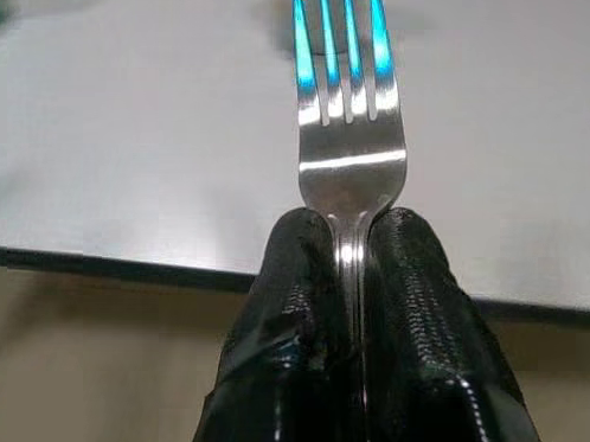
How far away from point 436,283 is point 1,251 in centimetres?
22.3

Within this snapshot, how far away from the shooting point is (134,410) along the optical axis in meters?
0.872

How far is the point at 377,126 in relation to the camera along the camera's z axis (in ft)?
0.370

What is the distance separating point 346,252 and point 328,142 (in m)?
0.031

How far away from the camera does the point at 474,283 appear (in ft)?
0.721

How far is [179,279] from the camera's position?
0.224m

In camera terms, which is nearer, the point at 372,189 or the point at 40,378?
the point at 372,189

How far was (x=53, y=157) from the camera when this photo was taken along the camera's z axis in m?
0.275

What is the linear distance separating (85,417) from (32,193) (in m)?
0.741

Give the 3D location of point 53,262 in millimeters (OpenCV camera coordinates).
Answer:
(-111, 19, 227)

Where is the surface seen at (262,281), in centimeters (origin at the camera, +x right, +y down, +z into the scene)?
(-0.5, 0.9, 7.4)

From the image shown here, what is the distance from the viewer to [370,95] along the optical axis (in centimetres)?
11.7

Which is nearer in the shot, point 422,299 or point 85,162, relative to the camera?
point 422,299

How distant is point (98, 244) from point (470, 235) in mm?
180

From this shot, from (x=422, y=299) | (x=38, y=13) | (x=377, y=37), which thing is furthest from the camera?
(x=38, y=13)

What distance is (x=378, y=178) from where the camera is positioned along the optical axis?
106 mm

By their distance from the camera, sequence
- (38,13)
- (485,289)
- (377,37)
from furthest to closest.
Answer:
(38,13) → (485,289) → (377,37)

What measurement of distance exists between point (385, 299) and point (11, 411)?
999 millimetres

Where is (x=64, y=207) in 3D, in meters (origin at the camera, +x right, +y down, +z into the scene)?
(-0.116, -0.007, 0.247)

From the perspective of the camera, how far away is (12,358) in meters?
0.939

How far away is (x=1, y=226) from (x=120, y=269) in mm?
65

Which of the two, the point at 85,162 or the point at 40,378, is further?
the point at 40,378

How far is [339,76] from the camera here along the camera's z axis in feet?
0.396
